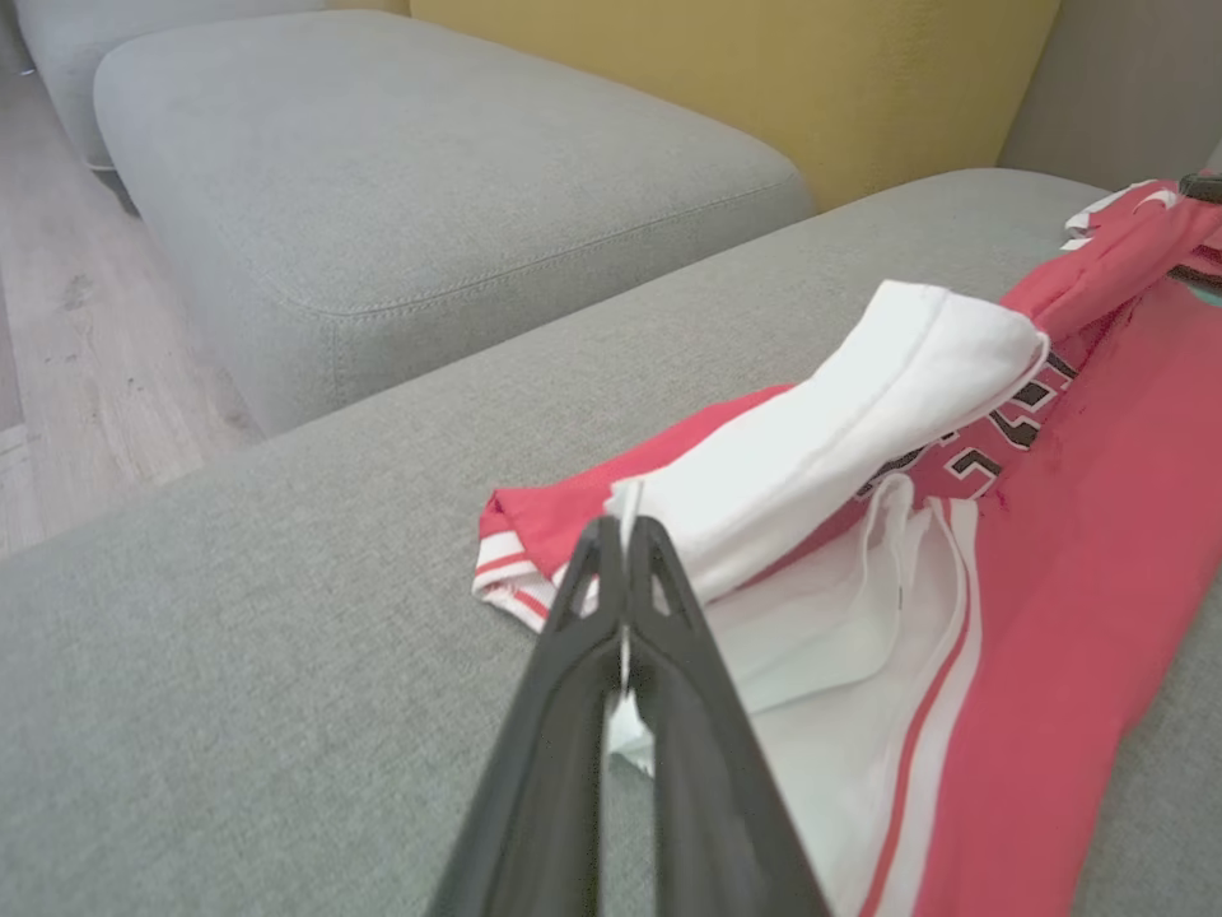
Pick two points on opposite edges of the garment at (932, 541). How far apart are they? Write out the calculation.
Physical size ≈ 13.0 cm
Opposite edges: (833, 356), (1089, 835)
Size in pixels = sqrt((1089 - 833)^2 + (835 - 356)^2) = 543 px
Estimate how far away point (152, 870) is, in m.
0.150
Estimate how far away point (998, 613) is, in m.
0.189
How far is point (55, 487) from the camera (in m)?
0.751
